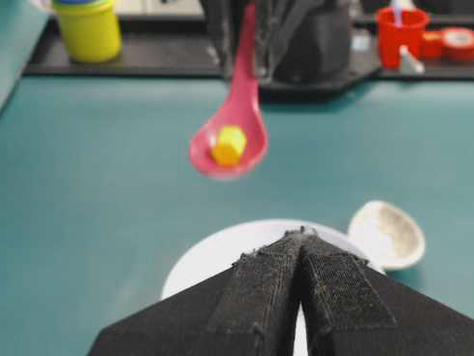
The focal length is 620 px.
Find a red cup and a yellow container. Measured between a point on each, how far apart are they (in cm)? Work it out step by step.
Red cup: pixel (400, 33), depth ≈ 82.1 cm
Yellow container: pixel (86, 27), depth ≈ 79.9 cm
Difference across the image ≈ 41.2 cm
Depth difference = 82.1 − 79.9 = 2.2 cm
Distance = √(difference across the image² + depth difference²) = √(41.2² + 2.2²) = 41.3 cm
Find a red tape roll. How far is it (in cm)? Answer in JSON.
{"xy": [461, 44], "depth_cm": 86.6}
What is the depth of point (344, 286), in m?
0.078
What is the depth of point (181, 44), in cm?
89.8
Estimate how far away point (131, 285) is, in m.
0.512
